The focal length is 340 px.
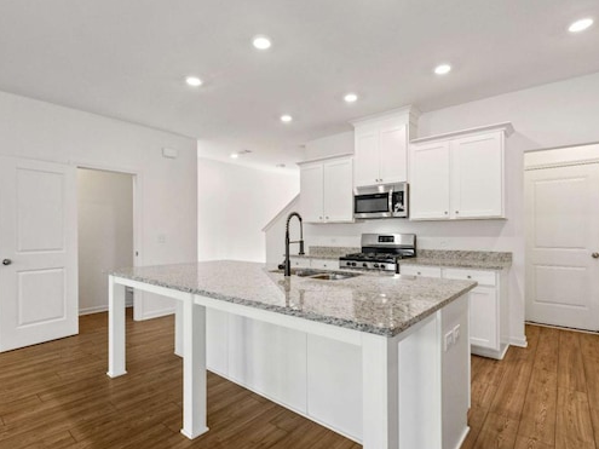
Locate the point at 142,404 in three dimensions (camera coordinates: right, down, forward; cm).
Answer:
(-108, 125, 233)

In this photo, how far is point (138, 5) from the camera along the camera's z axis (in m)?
2.22

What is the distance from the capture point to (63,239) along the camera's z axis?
3.85 metres

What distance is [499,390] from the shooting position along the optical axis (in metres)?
2.48

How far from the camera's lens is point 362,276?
2.32m

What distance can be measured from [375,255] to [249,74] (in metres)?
2.38

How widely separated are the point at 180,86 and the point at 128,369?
8.78ft

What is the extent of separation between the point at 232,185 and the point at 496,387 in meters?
5.98

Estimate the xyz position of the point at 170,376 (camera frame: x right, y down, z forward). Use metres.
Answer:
(-1.06, 1.25, 2.76)

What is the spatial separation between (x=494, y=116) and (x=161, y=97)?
3582mm

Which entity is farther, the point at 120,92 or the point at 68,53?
the point at 120,92

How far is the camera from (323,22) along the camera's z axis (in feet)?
7.79

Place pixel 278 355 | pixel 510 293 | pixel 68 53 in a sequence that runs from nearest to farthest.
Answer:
pixel 278 355, pixel 68 53, pixel 510 293

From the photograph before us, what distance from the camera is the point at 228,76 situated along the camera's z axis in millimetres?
3197

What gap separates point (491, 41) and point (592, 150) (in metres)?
2.50

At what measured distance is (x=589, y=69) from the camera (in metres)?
3.07

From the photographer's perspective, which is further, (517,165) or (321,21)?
(517,165)

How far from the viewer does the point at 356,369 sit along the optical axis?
183 centimetres

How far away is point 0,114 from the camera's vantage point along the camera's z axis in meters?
3.52

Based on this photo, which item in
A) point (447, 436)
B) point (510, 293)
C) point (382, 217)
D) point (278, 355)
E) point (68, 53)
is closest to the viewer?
point (447, 436)

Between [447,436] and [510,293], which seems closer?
[447,436]

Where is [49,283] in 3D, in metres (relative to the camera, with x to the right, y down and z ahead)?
(-2.72, 0.65, 3.72)

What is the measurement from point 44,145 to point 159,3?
2559 millimetres
